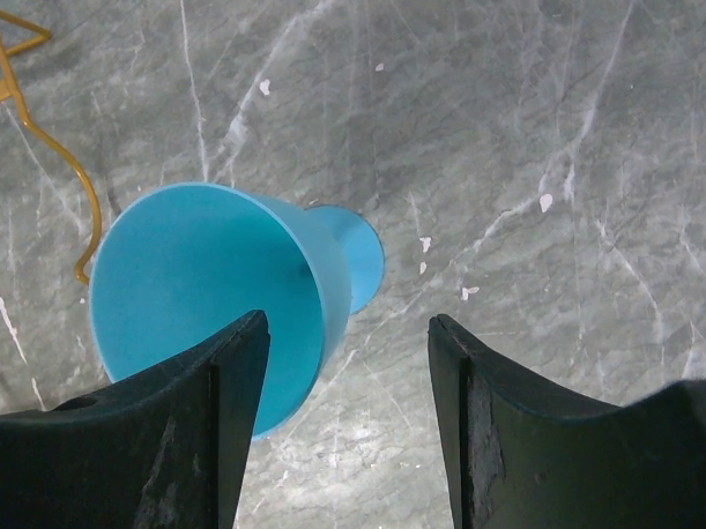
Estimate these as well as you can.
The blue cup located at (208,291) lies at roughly 18.7 centimeters from the camera.
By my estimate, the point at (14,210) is 34.6 centimeters from the camera.
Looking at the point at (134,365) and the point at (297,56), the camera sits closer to the point at (134,365).
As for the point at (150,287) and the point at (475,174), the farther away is the point at (475,174).
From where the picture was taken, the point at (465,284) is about 29.1 centimeters away.
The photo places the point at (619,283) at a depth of 27.3 centimeters.
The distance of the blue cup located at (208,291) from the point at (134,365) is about 4.1 centimeters.
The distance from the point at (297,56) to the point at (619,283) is 24.9 centimeters.
